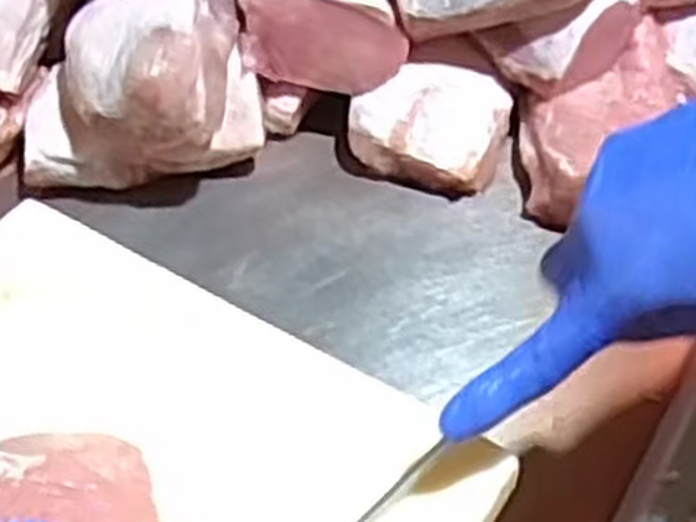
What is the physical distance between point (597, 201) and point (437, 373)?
1.059 ft

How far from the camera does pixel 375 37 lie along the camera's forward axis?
0.82 metres

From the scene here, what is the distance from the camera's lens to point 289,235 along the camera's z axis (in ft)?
2.70

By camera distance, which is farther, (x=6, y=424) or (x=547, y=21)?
(x=547, y=21)

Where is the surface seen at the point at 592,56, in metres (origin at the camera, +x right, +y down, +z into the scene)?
(0.184, -0.154, 0.827)

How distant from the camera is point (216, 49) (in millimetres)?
800

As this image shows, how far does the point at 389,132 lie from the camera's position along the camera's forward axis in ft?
2.68

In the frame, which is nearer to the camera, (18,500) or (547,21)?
(18,500)

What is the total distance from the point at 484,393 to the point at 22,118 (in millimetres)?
562

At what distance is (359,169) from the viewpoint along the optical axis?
84.4 centimetres

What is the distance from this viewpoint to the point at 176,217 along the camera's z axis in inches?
33.04

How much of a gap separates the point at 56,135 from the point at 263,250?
0.18 m

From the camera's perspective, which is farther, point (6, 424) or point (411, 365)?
point (411, 365)

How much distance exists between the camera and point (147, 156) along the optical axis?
82.9cm

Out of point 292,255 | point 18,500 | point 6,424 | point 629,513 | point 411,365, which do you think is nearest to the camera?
point 18,500

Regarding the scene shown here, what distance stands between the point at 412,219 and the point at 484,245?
57 mm

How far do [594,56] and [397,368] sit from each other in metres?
0.28

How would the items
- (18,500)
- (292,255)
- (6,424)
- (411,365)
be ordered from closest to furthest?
(18,500) < (6,424) < (411,365) < (292,255)

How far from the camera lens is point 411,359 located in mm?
745

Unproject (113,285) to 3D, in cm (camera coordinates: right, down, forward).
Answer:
(-12.0, 1.2, 56.6)

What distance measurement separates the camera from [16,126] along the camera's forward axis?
85.9cm

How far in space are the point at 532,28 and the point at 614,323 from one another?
0.45 metres

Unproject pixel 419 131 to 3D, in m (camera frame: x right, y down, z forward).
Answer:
(0.053, -0.096, 0.813)
